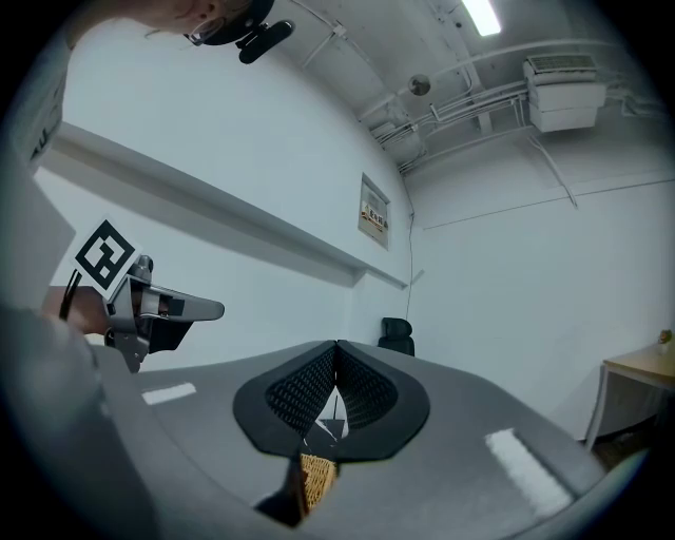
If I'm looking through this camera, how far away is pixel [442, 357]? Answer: Around 109.0cm
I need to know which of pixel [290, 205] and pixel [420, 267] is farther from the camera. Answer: Pixel [420, 267]
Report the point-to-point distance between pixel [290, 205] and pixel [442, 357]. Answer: Around 157.8cm
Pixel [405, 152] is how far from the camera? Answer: Around 162.4cm
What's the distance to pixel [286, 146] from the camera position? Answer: Around 67.9cm
